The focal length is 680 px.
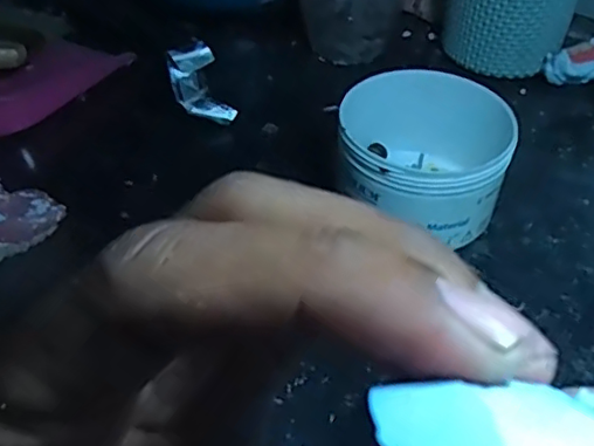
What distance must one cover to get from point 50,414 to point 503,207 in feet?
1.105

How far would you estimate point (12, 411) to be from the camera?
0.097 metres

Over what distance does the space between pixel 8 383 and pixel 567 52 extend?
0.476 m

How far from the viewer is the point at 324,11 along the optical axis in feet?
1.571

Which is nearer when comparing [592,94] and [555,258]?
[555,258]

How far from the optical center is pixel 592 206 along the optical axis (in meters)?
0.401

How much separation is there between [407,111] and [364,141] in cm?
3.1

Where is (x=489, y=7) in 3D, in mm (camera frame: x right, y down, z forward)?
(130, -146, 459)

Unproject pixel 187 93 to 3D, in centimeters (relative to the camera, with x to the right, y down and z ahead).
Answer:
(-7.6, -9.0, 47.2)

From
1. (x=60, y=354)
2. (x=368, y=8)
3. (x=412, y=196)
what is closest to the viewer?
(x=60, y=354)

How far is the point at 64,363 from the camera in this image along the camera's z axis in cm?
9.1

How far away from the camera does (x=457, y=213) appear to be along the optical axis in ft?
1.143

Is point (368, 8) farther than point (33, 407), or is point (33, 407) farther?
point (368, 8)

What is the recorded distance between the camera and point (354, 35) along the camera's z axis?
49.8cm

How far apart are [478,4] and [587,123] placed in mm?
111

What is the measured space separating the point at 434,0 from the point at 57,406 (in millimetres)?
519

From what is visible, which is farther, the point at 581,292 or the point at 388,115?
the point at 388,115

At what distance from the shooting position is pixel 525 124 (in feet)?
1.506

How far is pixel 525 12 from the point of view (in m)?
0.457

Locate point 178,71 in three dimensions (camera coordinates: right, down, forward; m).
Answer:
(-0.082, -0.105, 0.471)

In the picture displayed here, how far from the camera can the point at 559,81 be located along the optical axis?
1.582 ft

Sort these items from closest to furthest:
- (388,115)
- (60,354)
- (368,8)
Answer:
(60,354)
(388,115)
(368,8)

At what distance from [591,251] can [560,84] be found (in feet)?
0.524
